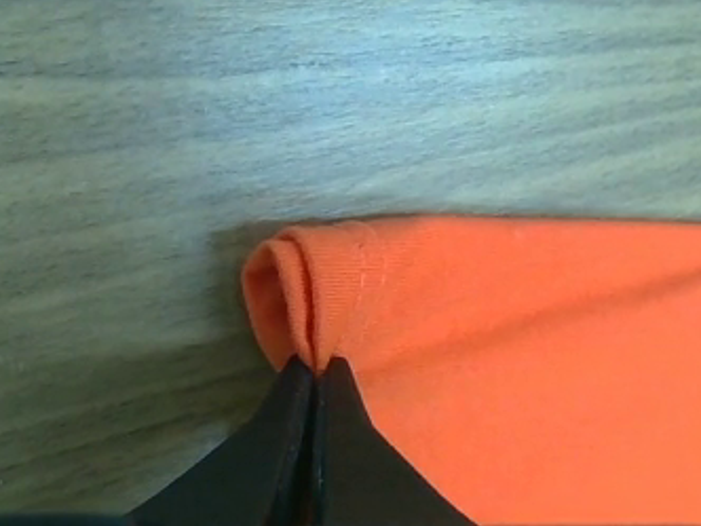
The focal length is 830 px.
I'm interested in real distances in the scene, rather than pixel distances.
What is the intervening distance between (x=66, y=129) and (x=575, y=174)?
0.350 ft

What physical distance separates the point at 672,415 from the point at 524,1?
0.11 metres

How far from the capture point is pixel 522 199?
0.580 feet

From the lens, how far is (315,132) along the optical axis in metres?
0.15

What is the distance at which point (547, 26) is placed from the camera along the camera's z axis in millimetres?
171

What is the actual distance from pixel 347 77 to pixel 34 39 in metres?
0.06

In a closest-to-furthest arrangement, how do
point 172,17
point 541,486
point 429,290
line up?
1. point 172,17
2. point 429,290
3. point 541,486

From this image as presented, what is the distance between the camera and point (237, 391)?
0.513 feet

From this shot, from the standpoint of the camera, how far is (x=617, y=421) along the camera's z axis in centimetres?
19.6

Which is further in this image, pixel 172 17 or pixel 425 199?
pixel 425 199

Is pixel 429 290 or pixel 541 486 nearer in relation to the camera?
pixel 429 290

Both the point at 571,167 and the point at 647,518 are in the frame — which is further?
the point at 647,518

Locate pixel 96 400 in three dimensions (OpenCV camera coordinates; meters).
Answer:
(-0.045, 0.024, 0.145)

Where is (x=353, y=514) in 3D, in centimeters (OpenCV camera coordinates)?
(0.0, 2.4, 7.8)

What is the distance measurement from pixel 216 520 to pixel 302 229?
0.269 ft

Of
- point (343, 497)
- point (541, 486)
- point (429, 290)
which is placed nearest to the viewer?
point (343, 497)

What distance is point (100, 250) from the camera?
0.14 metres

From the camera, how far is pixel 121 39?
0.444 ft

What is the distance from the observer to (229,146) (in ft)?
0.48

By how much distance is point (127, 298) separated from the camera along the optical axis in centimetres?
14.4

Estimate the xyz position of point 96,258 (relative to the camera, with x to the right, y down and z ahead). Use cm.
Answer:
(-4.3, -0.1, 14.0)

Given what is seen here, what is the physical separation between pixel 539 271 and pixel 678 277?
0.144ft
